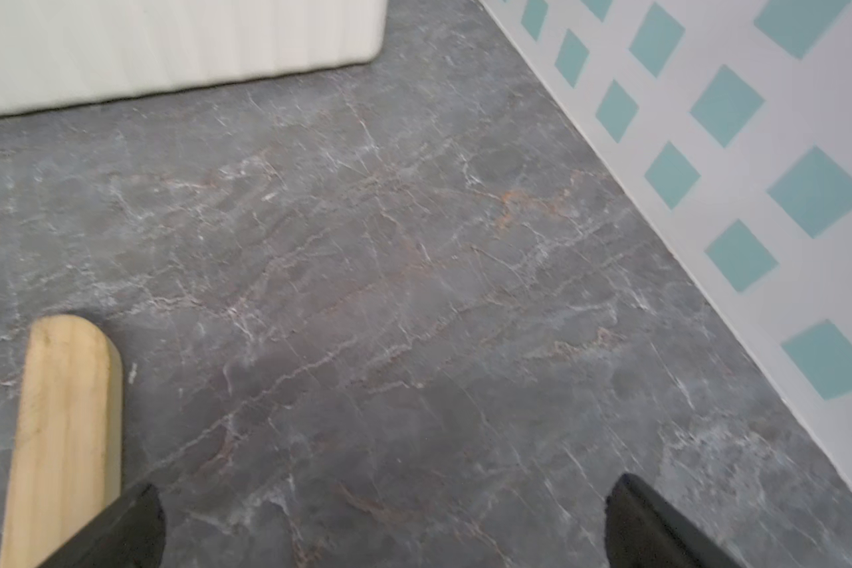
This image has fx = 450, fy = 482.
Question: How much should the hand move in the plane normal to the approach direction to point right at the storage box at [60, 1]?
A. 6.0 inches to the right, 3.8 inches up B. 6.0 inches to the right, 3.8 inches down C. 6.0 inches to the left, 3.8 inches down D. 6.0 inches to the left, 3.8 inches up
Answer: D.

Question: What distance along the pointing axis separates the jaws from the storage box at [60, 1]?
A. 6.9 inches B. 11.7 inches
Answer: A.

